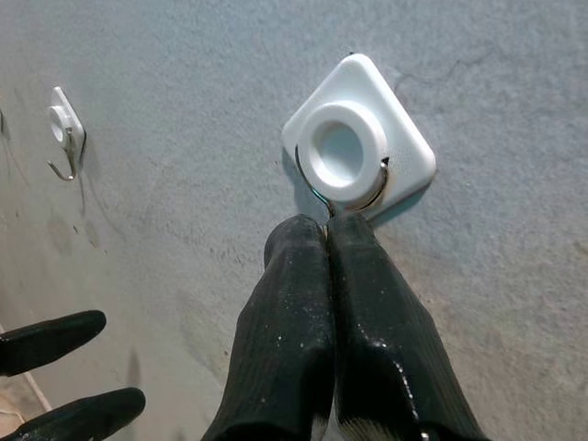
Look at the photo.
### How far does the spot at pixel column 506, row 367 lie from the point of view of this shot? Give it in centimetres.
10.1cm

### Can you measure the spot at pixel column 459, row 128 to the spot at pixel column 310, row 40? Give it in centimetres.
5.3cm

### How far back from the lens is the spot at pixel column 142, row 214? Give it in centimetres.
23.6cm

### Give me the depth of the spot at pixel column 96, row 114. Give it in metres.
0.237m

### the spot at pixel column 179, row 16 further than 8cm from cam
Yep

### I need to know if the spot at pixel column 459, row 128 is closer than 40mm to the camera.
Nope

